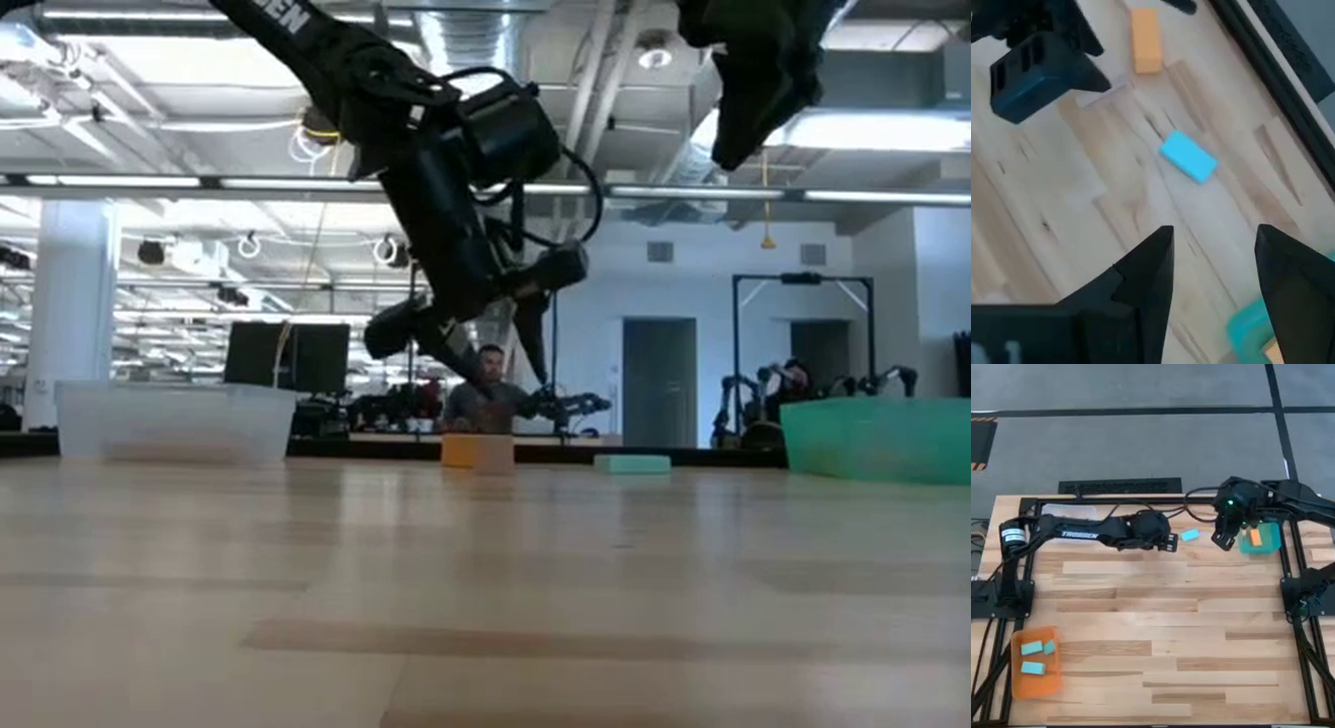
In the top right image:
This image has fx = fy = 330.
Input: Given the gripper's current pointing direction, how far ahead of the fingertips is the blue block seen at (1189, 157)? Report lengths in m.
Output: 0.254 m
